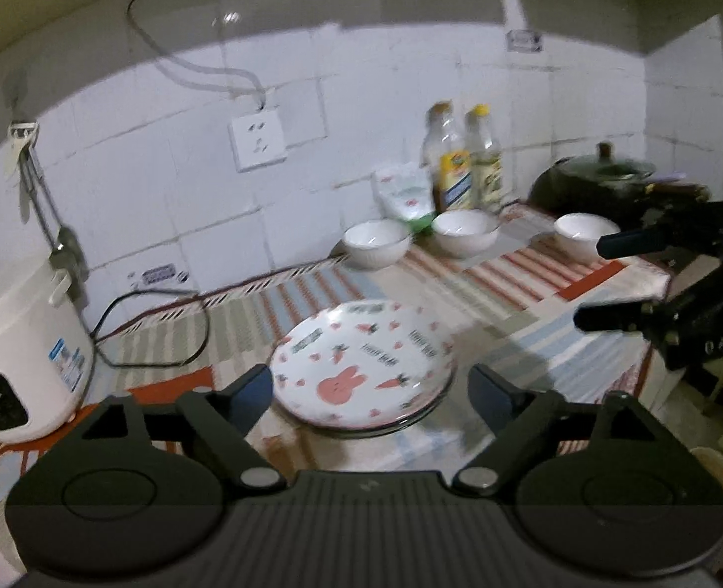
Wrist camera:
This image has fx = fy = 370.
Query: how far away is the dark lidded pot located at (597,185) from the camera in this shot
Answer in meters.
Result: 0.633
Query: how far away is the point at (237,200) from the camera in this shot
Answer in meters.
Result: 0.601
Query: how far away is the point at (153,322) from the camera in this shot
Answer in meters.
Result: 0.584
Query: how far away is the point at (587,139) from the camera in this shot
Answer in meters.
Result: 0.864
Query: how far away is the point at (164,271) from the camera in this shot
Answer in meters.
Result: 0.600
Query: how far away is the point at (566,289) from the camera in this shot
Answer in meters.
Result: 0.507
